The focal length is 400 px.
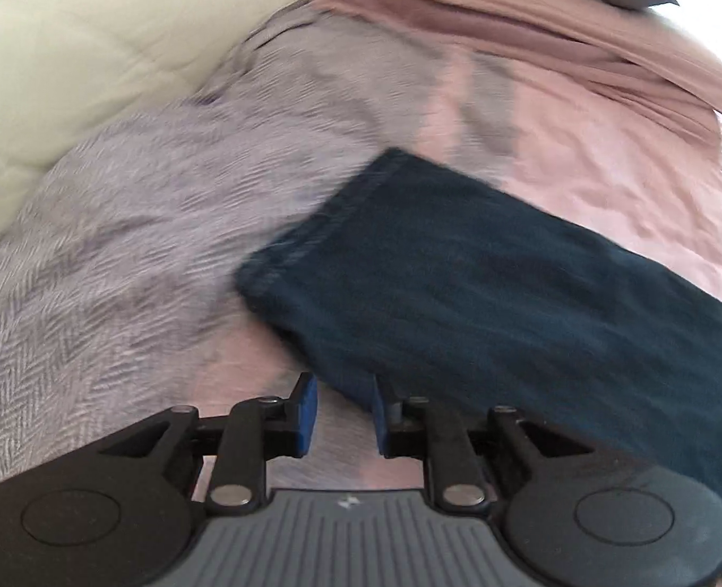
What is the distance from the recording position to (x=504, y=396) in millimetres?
184

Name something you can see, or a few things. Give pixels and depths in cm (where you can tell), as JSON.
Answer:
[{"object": "cream duvet", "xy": [41, 55]}, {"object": "mauve cloth", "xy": [519, 39], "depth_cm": 49.6}, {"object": "lilac herringbone blanket", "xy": [121, 241], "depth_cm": 24.7}]

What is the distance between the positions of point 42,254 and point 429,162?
0.310m

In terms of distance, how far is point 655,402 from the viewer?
0.579 ft

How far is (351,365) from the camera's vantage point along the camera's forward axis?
0.631 ft

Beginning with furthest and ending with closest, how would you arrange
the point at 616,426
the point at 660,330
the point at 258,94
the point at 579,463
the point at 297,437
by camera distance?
the point at 258,94, the point at 660,330, the point at 616,426, the point at 297,437, the point at 579,463

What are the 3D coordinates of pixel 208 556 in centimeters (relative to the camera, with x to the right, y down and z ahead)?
(-2.2, 3.8, 4.5)

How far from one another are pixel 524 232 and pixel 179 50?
449 millimetres

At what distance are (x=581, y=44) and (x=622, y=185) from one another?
0.311 metres

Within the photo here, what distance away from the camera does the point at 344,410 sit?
0.185m

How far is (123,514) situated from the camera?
4.9cm

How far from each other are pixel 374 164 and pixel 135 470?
26.0 cm

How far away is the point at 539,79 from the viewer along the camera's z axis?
45.7 centimetres

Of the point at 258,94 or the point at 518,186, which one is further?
the point at 258,94

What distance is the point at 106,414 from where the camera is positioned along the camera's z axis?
0.175m

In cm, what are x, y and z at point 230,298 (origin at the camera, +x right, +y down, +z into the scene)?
(-7.7, 0.3, 22.5)

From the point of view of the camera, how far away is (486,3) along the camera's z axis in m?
0.489
